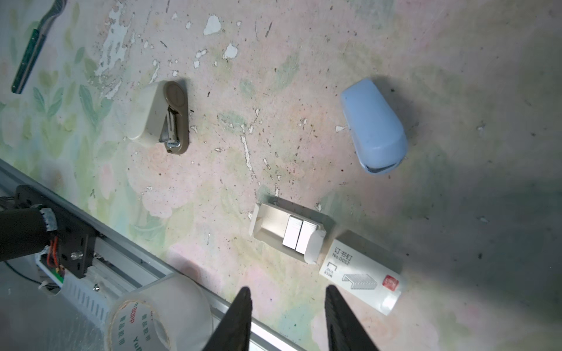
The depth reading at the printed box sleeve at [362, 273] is 5.7 inches.
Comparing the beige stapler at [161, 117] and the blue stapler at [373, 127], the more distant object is the beige stapler.
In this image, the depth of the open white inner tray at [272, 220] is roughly 7.1 inches.
